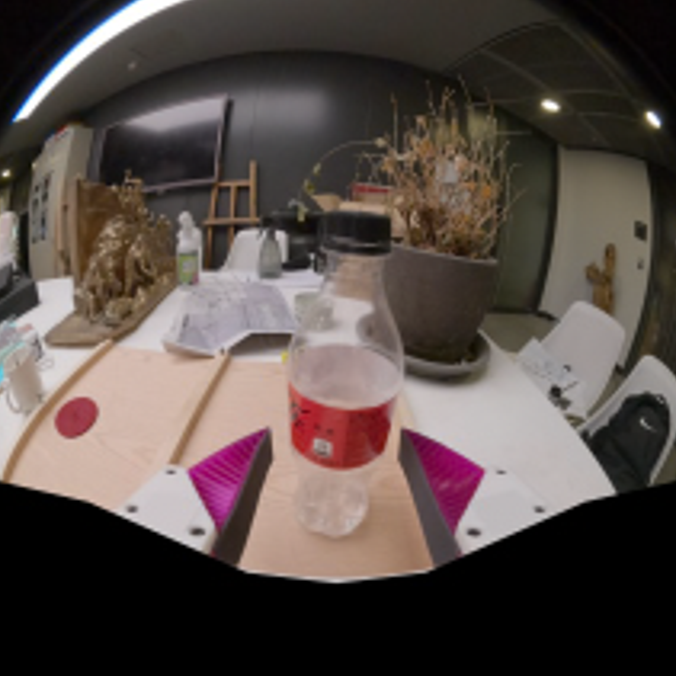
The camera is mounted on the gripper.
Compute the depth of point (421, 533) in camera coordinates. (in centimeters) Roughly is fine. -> 20 cm from the camera.
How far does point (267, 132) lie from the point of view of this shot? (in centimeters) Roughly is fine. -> 186 cm or so.
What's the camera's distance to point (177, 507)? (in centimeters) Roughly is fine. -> It's roughly 7 cm from the lens.
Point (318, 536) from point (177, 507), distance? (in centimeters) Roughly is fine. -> That's roughly 18 cm.
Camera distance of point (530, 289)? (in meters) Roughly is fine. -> Roughly 2.95 m.
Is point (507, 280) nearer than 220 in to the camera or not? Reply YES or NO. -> YES.
